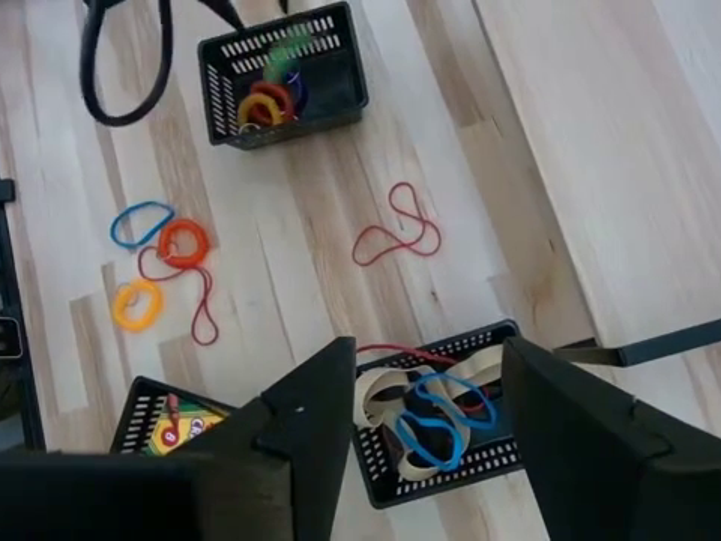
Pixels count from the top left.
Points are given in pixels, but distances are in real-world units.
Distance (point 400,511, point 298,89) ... 423 millimetres
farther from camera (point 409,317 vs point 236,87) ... Point 236,87
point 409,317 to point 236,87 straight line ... 308 millimetres
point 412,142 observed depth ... 485 millimetres
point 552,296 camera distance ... 436 millimetres
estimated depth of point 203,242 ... 505 millimetres
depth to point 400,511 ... 430 millimetres
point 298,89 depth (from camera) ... 511 millimetres
